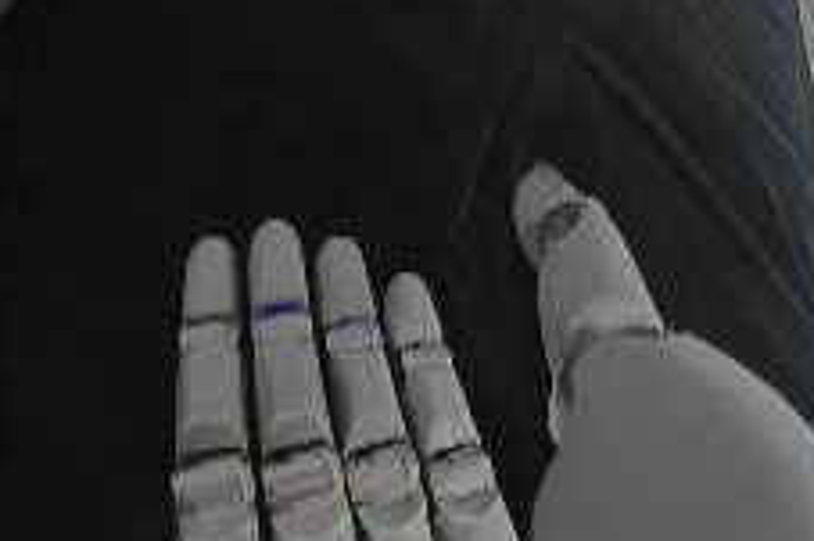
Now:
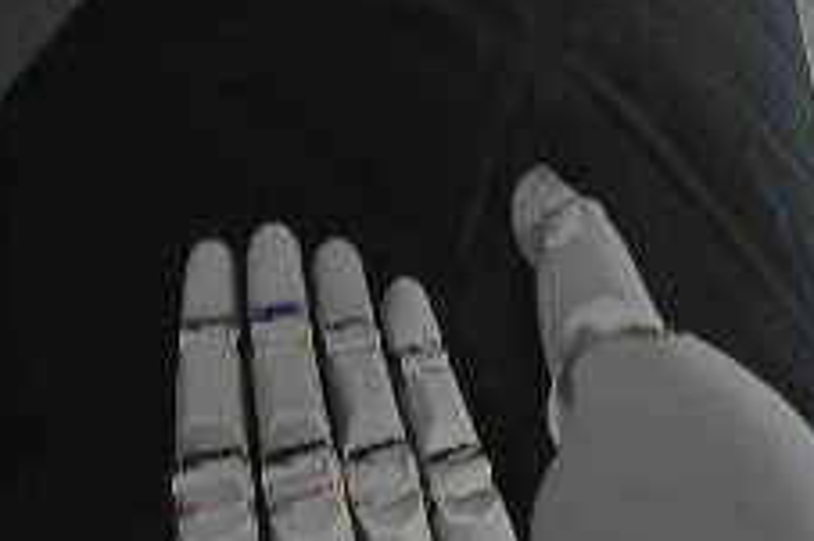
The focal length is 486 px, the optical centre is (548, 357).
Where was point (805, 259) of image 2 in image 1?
[801, 248]
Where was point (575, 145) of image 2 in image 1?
[576, 130]
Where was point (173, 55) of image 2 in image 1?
[158, 22]
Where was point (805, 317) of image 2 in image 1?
[802, 308]
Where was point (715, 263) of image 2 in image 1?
[713, 250]
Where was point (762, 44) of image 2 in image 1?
[761, 31]
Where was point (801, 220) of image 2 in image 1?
[798, 210]
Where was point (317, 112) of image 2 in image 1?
[307, 84]
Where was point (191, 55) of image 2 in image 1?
[177, 22]
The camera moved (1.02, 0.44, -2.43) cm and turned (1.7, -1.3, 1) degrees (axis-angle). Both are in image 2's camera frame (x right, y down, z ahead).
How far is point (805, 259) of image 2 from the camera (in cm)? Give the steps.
Same point in image 1: (801, 248)
Lens distortion: too large to triangulate
Depth by eye ≈ 159.9 cm
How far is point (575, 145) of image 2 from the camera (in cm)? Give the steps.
Same point in image 1: (576, 130)
Lens distortion: too large to triangulate
Depth by eye ≈ 88.1 cm
